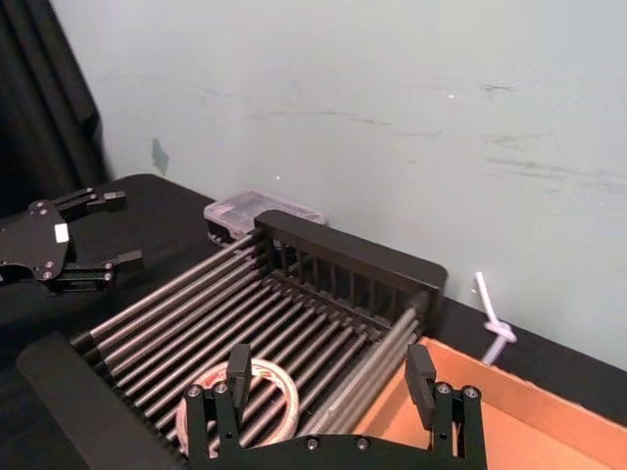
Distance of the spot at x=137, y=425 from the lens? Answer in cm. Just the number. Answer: 22.1
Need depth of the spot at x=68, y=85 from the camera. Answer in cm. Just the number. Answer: 84.6
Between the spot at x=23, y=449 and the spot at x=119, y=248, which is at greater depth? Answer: spot at x=119, y=248
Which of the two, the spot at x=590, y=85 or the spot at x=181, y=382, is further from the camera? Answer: spot at x=181, y=382
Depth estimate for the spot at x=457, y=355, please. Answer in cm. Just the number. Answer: 30.9
